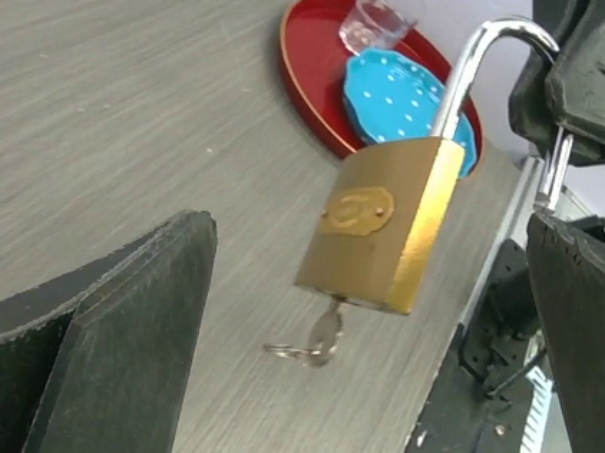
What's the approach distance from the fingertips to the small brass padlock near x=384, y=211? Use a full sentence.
Only counting the approach direction, the small brass padlock near x=384, y=211 is forward of the fingertip plane by 0.007m.
